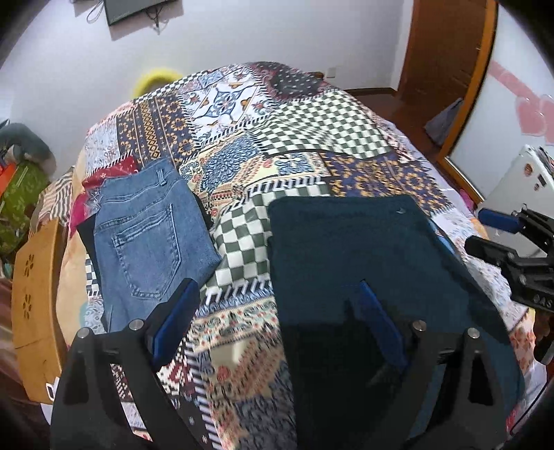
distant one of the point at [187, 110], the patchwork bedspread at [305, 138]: The point at [187, 110].
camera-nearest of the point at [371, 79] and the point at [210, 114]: The point at [210, 114].
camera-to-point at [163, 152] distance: 419 mm.
